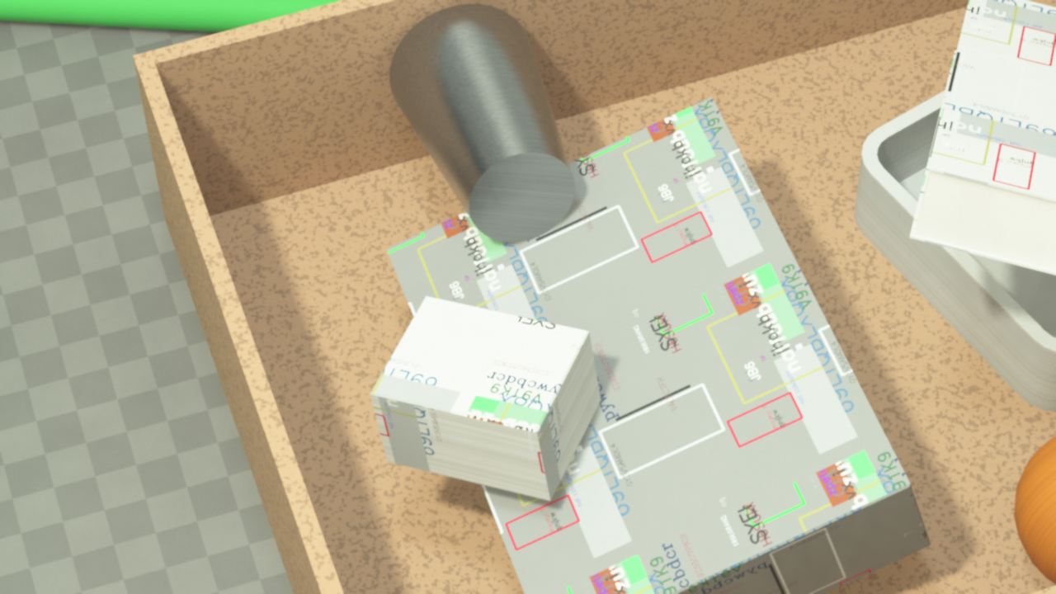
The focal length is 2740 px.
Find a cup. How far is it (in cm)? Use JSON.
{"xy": [485, 119], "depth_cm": 121.8}
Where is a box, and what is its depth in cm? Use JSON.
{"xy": [687, 384], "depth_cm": 117.2}
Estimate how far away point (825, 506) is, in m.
1.125
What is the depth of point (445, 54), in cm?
125.3
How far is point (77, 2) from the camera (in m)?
1.395
